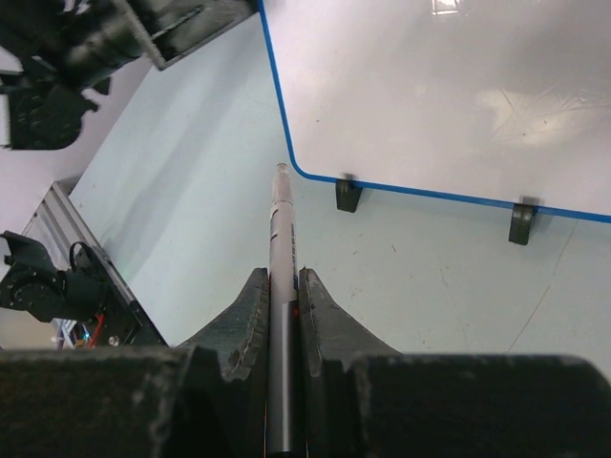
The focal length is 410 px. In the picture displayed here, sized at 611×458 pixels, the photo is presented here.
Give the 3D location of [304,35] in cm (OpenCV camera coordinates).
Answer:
(-0.2, -16.0, 33.9)

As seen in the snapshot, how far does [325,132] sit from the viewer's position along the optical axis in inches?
14.95

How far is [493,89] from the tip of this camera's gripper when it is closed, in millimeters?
220

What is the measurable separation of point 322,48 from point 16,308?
1.436ft

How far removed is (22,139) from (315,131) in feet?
0.899

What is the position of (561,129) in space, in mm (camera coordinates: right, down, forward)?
(166, -65, 272)

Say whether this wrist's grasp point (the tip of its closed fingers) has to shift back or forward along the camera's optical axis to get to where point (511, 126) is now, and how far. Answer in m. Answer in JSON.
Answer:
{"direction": "forward", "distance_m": 0.139}

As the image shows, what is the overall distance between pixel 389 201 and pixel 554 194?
136 mm

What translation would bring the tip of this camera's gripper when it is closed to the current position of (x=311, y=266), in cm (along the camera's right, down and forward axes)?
(1.3, 2.0, 26.5)

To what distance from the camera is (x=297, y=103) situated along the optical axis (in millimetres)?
379

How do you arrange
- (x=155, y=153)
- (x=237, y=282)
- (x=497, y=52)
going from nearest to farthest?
(x=497, y=52), (x=237, y=282), (x=155, y=153)

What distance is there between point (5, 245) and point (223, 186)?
0.843ft

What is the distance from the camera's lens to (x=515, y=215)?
30.9 centimetres

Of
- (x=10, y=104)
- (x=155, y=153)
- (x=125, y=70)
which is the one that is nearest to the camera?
(x=10, y=104)

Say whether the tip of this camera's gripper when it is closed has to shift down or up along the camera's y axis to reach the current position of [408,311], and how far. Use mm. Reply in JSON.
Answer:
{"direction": "down", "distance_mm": 53}

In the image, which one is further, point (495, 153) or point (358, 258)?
point (358, 258)

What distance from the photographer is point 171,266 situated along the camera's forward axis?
518 mm

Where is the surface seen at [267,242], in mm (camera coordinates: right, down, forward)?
(-42, 15, 451)

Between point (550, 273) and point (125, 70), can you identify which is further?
point (125, 70)

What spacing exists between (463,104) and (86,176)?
0.633 m

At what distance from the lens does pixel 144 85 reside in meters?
0.685

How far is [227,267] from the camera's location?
1.539 feet

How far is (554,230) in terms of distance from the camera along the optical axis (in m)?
0.317

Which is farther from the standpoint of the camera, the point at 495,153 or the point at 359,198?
the point at 359,198

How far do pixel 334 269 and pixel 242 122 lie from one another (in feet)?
0.815

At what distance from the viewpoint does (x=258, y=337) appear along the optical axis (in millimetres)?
87

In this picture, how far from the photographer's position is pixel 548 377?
0.111 ft
